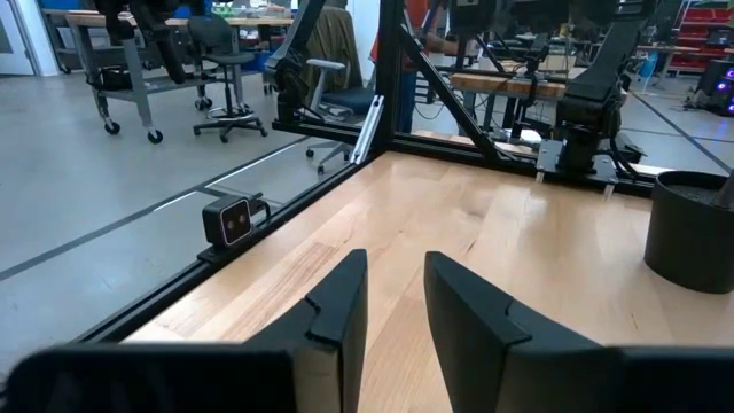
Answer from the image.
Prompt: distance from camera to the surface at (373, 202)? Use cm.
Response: about 54.0cm

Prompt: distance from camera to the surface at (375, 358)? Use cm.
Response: about 28.8cm

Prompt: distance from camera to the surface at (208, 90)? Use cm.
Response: about 417.0cm

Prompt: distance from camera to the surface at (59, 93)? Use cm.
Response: about 461.1cm

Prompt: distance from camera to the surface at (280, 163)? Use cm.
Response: about 285.0cm

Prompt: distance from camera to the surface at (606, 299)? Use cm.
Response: about 36.2cm

